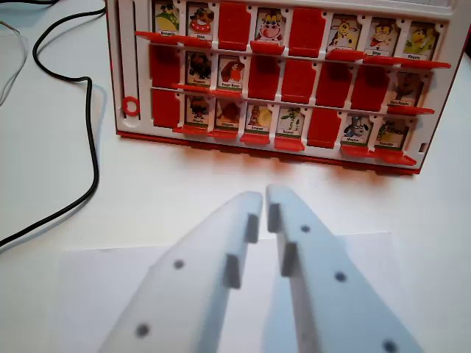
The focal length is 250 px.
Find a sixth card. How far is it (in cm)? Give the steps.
Position in the image: (344, 33)
Edges: (330, 31), (359, 36)
Size in the image = √((359 − 330)² + (36 − 31)²) = 29 px
Actual size ≈ 2.5 cm
Distance = focal length × actual size ÷ size in the image = 250 × 2.5 ÷ 29 = 21.6 cm
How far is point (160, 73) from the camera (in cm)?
24.6
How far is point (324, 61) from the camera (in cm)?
22.3
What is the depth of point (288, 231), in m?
0.080
